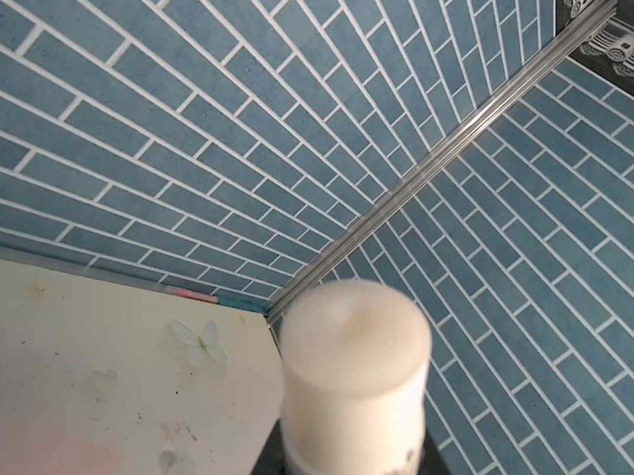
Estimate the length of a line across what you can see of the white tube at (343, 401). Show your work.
Actual size ~ 2.2 cm
Edges: (283, 401), (422, 401)
Apparent size = 422 - 283 = 139 px
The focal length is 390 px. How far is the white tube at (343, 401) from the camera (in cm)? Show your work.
Depth = focal length * actual size / apparent size = 390 * 2.2 / 139 = 6.2 cm
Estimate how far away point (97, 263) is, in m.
0.600
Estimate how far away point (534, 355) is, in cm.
66.1
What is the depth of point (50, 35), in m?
0.384
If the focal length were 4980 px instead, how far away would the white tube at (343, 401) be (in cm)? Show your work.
Depth = focal length * actual size / apparent size = 4980 * 2.2 / 139 = 78.8 cm
